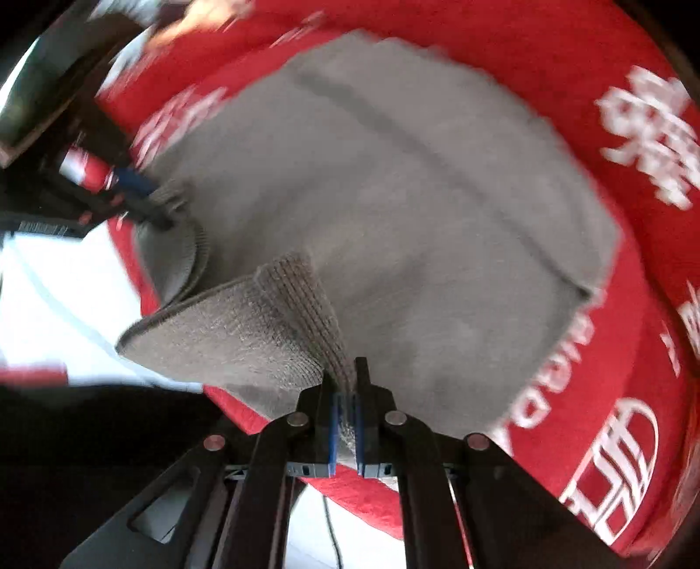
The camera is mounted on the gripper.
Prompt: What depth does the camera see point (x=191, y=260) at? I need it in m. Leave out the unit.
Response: 0.175

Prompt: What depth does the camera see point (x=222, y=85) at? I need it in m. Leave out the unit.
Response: 0.292

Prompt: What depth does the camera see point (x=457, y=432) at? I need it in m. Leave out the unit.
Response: 0.165

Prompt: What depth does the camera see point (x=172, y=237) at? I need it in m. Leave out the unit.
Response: 0.180

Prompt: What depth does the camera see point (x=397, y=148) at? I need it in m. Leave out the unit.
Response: 0.198

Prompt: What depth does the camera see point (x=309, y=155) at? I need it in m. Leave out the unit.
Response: 0.197

